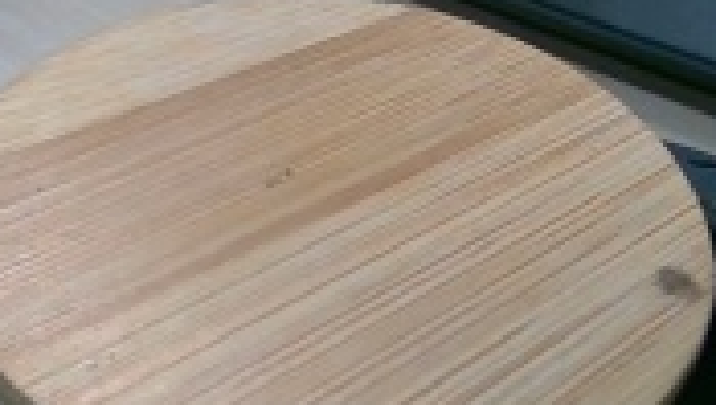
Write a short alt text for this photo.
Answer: Close-up of a round wooden surface with straight grain lines.
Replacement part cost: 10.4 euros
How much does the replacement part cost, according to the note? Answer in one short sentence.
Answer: The replacement part costs 10.4 euros.
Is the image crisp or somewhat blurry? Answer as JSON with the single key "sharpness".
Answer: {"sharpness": "somewhat blurry"}
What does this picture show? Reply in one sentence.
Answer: It is a close-up of a round, flat piece of light brown wood with a streaky grain and a dark spot near its right edge, with dark objects behind it.
Okay, point (443, 132) versus point (570, 374): which one's closer to the camera?
Answer: point (570, 374)
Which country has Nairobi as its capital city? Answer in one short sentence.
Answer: Nairobi is the capital of Kenya.
